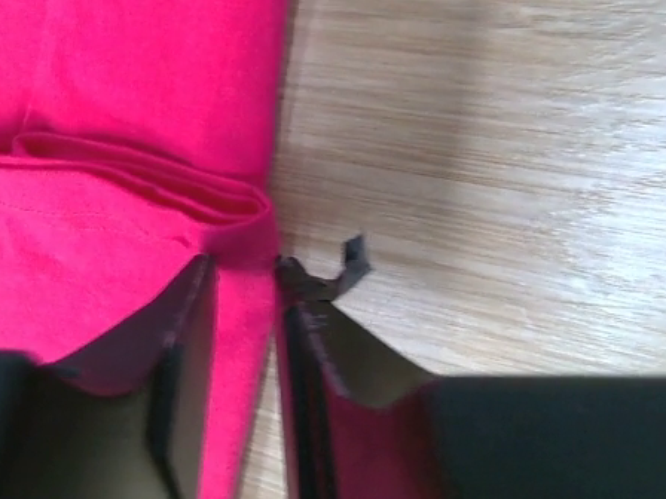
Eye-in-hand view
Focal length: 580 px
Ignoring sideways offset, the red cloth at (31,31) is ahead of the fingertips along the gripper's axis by 52 mm.
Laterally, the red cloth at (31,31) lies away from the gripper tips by 57 mm to the left.
